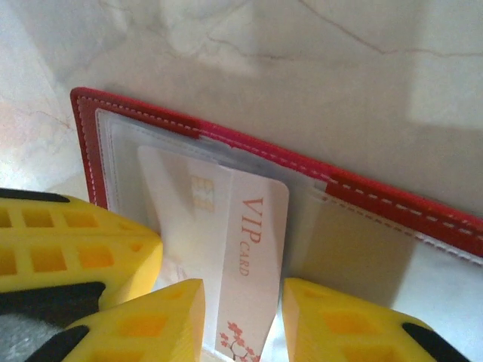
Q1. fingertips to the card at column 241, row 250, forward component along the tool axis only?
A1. 0.6 cm

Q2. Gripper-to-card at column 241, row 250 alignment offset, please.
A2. left by 0.0 cm / up by 1.2 cm

